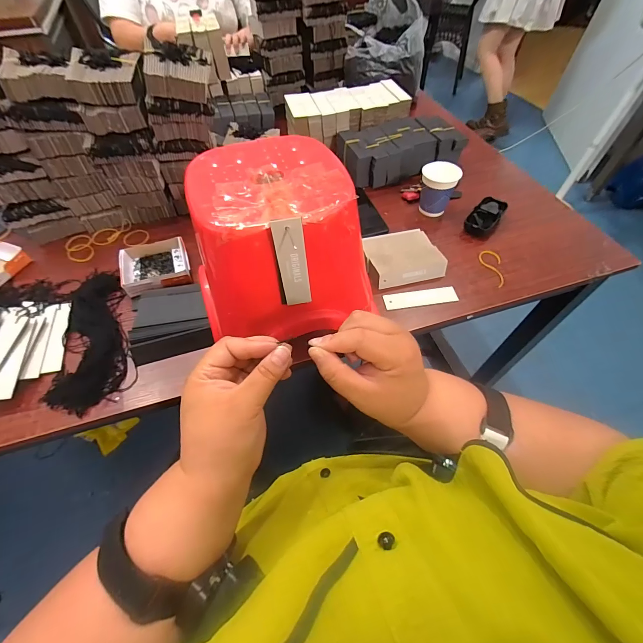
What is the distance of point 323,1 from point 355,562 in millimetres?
1081

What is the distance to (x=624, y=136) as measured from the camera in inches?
66.83

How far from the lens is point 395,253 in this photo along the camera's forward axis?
0.589 metres

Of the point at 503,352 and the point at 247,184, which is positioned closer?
the point at 247,184

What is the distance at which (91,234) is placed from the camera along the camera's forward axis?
0.678 metres

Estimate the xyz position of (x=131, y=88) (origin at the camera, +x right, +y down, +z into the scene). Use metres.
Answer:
(-0.302, -0.370, 0.515)

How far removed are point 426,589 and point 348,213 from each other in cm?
33.9

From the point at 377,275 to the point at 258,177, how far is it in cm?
26.5

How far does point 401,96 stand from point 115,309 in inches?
32.14

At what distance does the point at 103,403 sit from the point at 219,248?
11.62 inches

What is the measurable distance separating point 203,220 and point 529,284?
0.557 meters

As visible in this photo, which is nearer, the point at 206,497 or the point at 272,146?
the point at 206,497

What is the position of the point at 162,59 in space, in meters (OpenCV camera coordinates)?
(-0.261, -0.432, 0.534)

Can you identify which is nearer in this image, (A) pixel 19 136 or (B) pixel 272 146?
(B) pixel 272 146

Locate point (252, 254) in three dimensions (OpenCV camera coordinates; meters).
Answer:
(-0.077, -0.075, 0.366)

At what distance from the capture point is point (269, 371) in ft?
0.846

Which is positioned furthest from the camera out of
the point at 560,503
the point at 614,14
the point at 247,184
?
the point at 614,14

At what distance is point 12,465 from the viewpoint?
1.015 meters

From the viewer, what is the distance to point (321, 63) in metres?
0.884

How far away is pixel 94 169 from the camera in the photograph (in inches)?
23.60

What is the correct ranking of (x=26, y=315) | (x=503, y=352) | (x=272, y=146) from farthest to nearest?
(x=503, y=352) > (x=26, y=315) > (x=272, y=146)

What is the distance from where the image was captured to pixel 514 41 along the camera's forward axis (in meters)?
1.862

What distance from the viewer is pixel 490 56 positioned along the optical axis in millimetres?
1913
